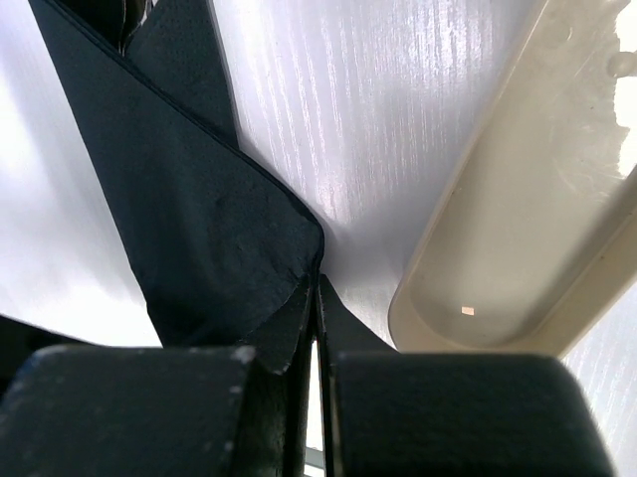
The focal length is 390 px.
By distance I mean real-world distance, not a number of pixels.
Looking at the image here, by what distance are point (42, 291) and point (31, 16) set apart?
167 millimetres

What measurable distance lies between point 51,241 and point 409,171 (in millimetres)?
201

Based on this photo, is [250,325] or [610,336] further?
[250,325]

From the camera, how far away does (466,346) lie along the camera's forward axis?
5.49 inches

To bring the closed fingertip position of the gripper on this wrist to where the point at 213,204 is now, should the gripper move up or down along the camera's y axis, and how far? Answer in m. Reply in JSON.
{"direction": "up", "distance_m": 0.031}

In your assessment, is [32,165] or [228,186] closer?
[228,186]

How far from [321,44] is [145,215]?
102mm

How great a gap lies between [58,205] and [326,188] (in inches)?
5.86

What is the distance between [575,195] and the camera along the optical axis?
10.4cm

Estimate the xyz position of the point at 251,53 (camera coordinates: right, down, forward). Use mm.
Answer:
(-21, -58, 121)

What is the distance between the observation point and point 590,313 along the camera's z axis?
102 mm

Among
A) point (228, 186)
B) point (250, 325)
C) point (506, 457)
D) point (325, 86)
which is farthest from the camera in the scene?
point (250, 325)

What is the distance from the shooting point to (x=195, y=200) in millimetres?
149

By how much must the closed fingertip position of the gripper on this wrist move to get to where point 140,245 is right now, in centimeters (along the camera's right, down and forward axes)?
(-7.7, -1.4, 2.4)

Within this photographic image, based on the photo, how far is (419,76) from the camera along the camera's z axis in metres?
0.106

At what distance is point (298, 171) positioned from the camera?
0.134m

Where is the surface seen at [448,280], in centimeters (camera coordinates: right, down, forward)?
(4.3, 1.4, 13.1)

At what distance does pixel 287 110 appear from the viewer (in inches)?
4.95

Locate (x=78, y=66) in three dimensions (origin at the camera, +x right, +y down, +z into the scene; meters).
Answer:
(-0.088, -0.063, 0.140)

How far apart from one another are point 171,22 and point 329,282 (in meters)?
0.100

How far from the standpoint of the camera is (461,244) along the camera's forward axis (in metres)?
0.124

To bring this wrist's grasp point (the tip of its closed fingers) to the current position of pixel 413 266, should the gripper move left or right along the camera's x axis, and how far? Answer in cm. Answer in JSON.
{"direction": "right", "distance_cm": 3.5}

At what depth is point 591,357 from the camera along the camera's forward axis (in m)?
0.124

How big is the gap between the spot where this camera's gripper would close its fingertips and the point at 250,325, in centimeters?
4.1

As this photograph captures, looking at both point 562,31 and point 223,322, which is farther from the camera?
point 223,322

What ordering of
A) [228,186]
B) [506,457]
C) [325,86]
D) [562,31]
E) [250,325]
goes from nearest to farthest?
[506,457] < [562,31] < [325,86] < [228,186] < [250,325]

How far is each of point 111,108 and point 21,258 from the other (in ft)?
0.496
